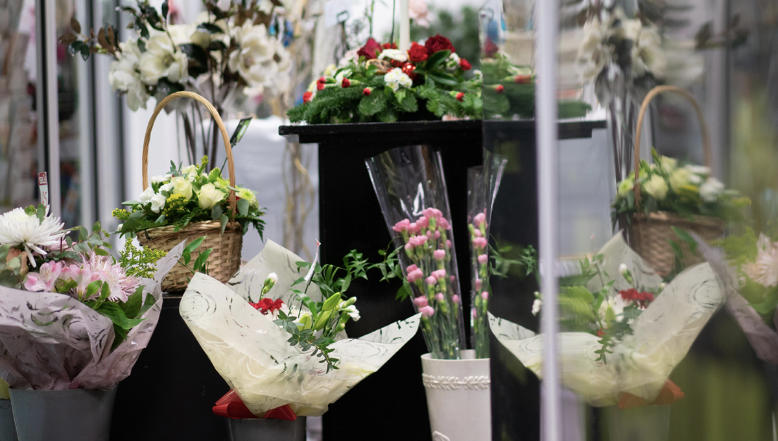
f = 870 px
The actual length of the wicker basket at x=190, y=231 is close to 0.46 m.
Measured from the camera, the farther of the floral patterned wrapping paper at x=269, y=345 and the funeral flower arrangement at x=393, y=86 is the funeral flower arrangement.
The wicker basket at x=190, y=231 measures 0.24 m across.
